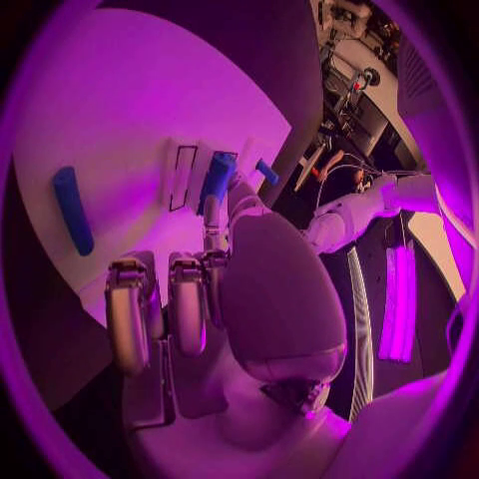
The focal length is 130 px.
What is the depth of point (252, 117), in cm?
14.6
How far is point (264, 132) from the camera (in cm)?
18.8
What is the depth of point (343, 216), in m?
0.33
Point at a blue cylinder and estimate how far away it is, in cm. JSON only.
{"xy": [269, 175], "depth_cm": 21.9}
